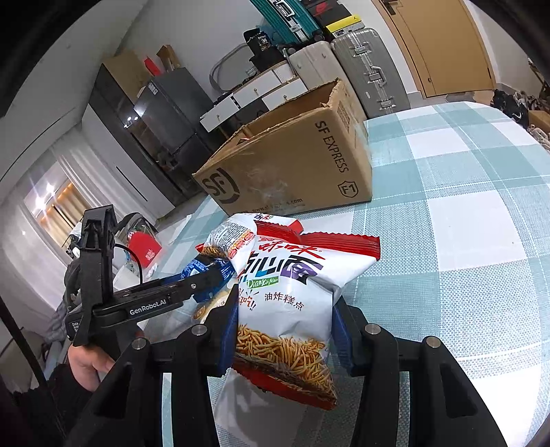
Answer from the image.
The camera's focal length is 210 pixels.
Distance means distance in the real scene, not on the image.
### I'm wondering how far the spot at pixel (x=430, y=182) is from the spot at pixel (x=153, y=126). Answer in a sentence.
From the spot at pixel (x=153, y=126) to the spot at pixel (x=430, y=182) it is 277cm.

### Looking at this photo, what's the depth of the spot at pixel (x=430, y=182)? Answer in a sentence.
Looking through the camera, the spot at pixel (x=430, y=182) is about 18cm away.

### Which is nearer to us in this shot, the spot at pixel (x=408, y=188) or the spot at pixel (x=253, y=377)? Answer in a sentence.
Between the spot at pixel (x=408, y=188) and the spot at pixel (x=253, y=377), the one more in the foreground is the spot at pixel (x=253, y=377).

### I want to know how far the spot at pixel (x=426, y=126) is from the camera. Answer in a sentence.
The scene depth at the spot at pixel (x=426, y=126) is 25cm.

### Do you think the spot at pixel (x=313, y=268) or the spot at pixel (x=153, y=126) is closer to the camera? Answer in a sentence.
Between the spot at pixel (x=313, y=268) and the spot at pixel (x=153, y=126), the one closer to the camera is the spot at pixel (x=313, y=268).

